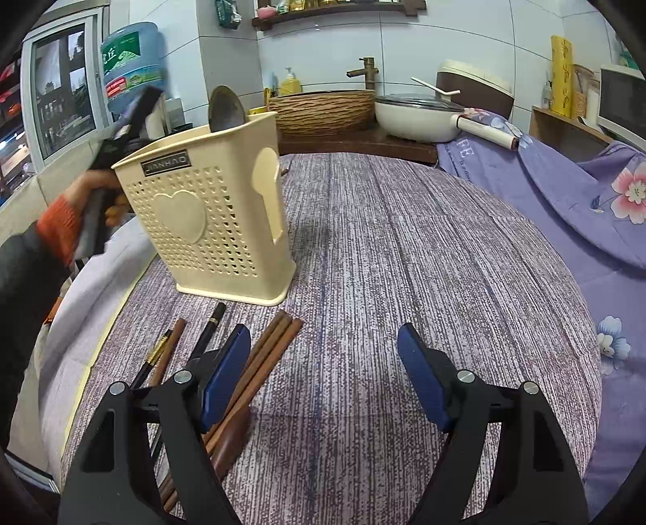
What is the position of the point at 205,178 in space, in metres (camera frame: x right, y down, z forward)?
(-0.076, -0.053, 0.142)

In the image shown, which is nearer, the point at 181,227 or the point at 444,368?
the point at 444,368

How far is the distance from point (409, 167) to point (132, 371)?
21.47 inches

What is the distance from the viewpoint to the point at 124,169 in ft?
0.474

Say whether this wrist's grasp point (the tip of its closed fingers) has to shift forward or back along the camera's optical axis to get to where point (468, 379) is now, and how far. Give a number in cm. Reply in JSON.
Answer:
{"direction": "back", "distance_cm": 6.1}

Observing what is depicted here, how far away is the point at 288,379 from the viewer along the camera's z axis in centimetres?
16.6

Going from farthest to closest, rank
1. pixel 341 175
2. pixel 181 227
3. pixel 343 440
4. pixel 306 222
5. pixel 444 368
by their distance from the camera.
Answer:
pixel 341 175
pixel 306 222
pixel 181 227
pixel 343 440
pixel 444 368

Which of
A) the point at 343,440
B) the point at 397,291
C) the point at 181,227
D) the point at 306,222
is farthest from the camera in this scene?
the point at 306,222

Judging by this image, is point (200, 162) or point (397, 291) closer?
point (200, 162)

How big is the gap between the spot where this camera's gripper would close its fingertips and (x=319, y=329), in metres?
0.072

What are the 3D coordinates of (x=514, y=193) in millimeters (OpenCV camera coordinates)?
(460, -160, 447)

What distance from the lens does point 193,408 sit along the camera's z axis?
61 millimetres

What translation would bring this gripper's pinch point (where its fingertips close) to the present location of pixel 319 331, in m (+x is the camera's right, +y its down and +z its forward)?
(-0.003, 0.021, 0.067)

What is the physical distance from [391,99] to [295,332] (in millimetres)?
650

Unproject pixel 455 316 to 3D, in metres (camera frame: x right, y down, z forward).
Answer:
(0.116, 0.049, 0.191)

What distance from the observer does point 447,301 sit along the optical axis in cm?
20.4

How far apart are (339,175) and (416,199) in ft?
0.519

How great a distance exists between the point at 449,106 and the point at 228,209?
2.213 ft

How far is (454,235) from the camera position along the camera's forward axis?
0.909 ft

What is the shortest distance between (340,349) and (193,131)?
23.1 cm

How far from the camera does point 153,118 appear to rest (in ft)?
1.959

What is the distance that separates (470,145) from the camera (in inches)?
20.73

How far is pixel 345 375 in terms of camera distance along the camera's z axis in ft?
0.538

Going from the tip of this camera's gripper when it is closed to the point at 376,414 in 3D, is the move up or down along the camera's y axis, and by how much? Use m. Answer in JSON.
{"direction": "down", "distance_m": 0.065}

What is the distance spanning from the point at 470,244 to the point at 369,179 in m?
0.224

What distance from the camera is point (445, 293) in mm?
211

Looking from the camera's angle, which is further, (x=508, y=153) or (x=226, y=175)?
(x=508, y=153)
